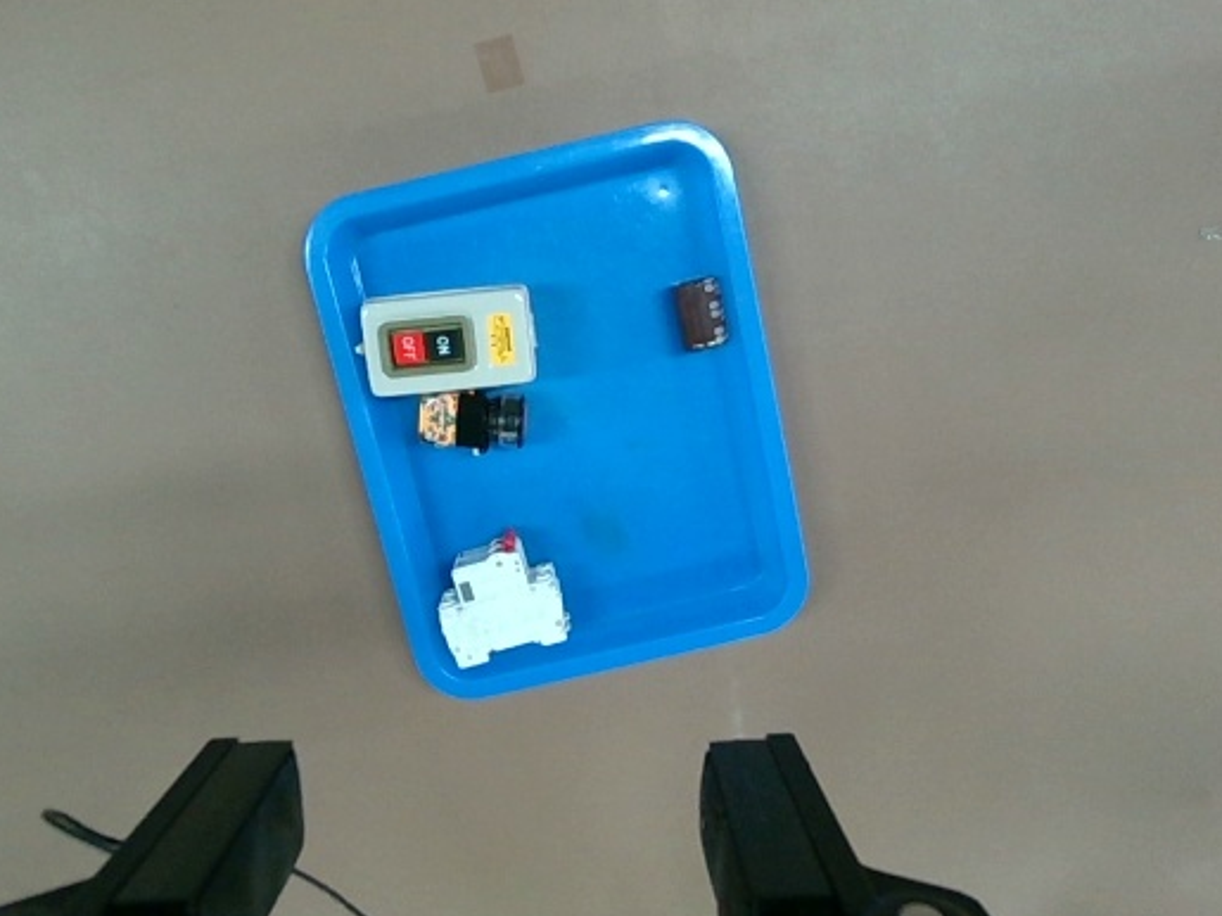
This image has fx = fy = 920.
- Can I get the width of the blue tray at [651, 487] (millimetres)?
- 261 mm
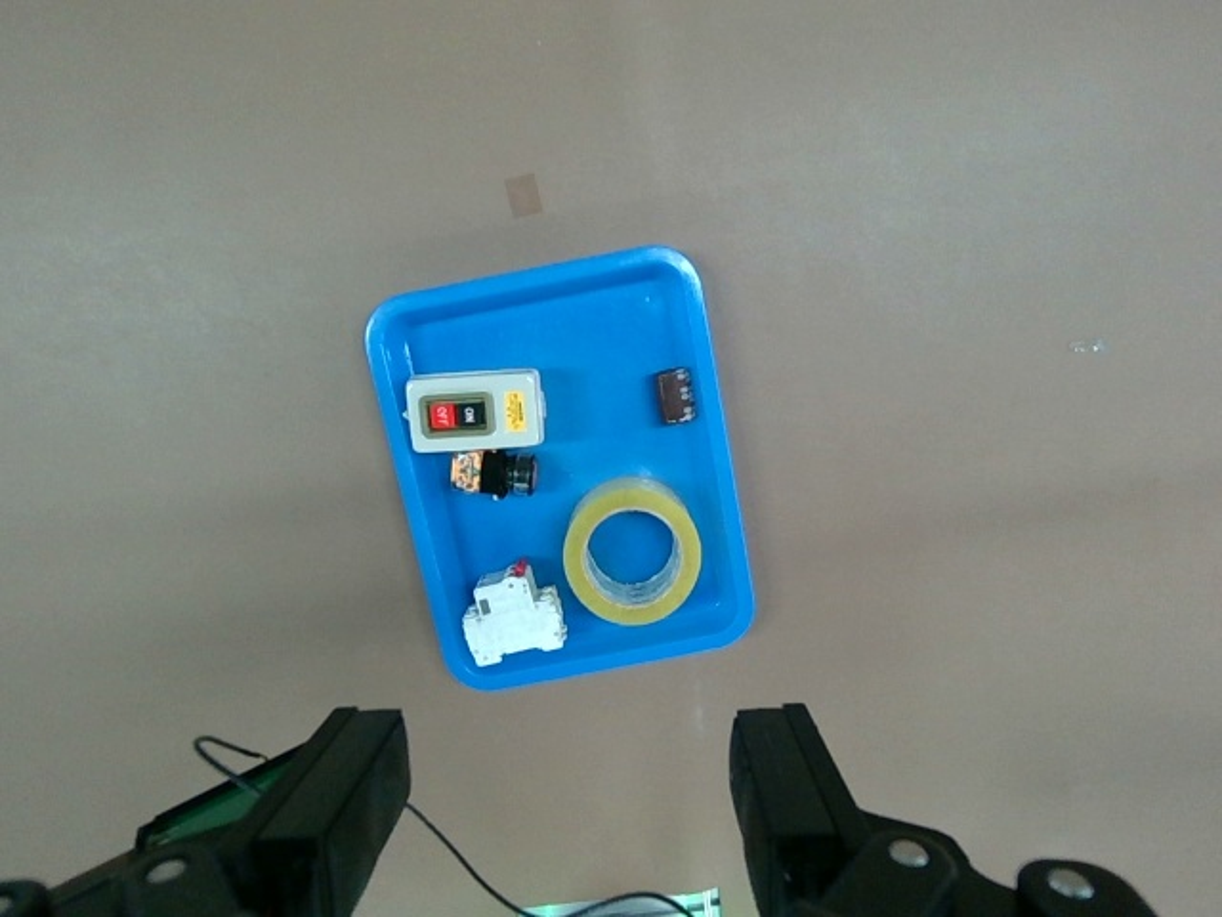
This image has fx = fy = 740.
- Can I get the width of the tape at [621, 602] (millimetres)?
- 108 mm
